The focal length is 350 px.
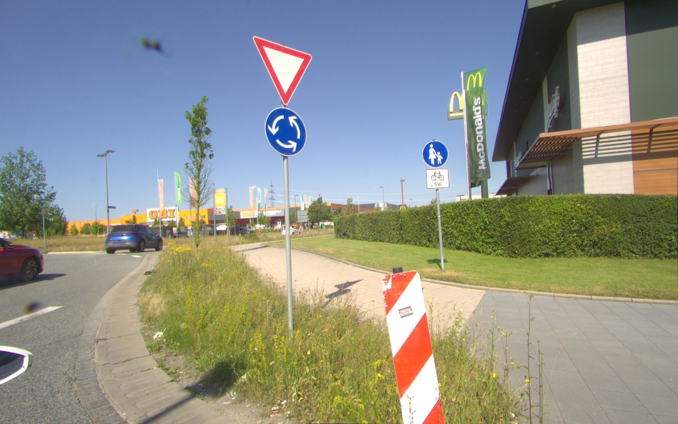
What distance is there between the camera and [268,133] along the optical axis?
4.19 metres

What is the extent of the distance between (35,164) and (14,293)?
44604 millimetres

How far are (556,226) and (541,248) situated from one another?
677 millimetres

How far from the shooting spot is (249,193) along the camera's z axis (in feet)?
235

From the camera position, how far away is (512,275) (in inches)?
289

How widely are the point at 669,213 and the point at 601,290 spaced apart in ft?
14.3

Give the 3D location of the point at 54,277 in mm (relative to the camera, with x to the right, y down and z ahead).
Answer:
(-7885, 1579, 9609)

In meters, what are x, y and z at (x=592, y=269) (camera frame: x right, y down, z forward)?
(5.49, 1.06, 7.51)

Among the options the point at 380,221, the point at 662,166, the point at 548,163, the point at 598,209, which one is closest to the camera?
the point at 598,209

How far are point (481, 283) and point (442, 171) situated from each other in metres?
2.56

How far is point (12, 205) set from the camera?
40.1 meters

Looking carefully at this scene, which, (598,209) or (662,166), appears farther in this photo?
(662,166)

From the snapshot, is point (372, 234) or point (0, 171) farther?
point (0, 171)

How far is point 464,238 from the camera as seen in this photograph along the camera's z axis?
11.7 metres

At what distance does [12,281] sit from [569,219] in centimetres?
1441

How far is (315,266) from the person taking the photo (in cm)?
1010

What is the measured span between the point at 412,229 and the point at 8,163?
4797 cm

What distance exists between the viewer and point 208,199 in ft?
46.5

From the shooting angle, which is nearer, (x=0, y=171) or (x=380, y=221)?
(x=380, y=221)

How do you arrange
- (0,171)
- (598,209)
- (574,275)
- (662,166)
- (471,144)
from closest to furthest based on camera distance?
(574,275) < (598,209) < (662,166) < (471,144) < (0,171)

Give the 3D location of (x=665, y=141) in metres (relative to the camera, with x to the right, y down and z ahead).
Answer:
(11.99, -2.72, 12.73)

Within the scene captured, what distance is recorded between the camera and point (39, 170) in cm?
4201

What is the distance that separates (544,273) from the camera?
7431 mm
